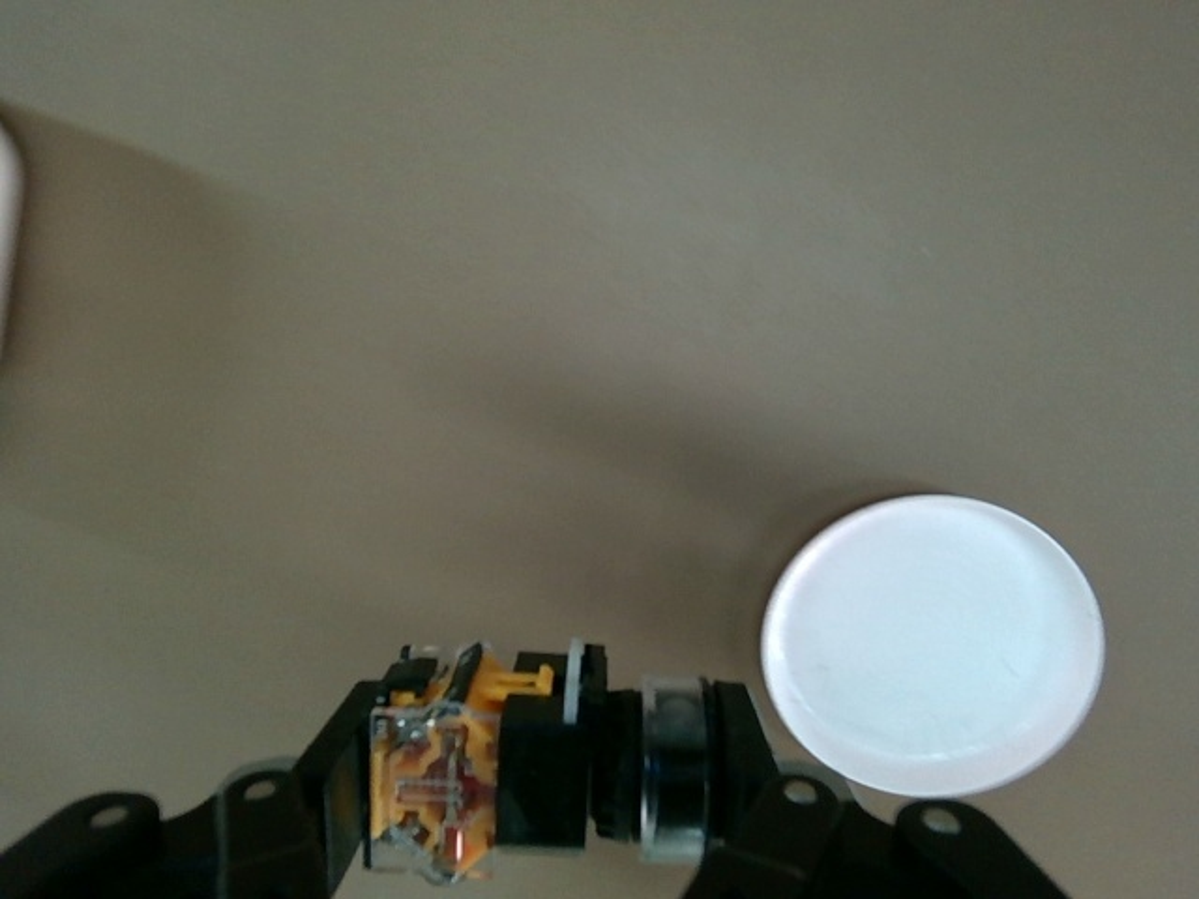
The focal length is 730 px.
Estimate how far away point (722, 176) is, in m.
0.41
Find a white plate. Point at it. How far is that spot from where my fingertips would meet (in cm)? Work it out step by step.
Where the fingertips would meet: at (556, 716), depth ~ 16.4 cm
White plate: at (933, 626), depth ~ 43.1 cm
Forward = object depth - fingertip depth = 43.1 - 16.4 = 26.7 cm
Right of the fingertips ~ 20.8 cm
Down from the fingertips ~ 4.4 cm
Total distance = sqrt(forward**2 + right**2 + down**2) = sqrt(26.7**2 + 20.8**2 + 4.4**2) = 34.1 cm
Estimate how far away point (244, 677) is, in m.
0.51
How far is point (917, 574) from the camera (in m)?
0.43
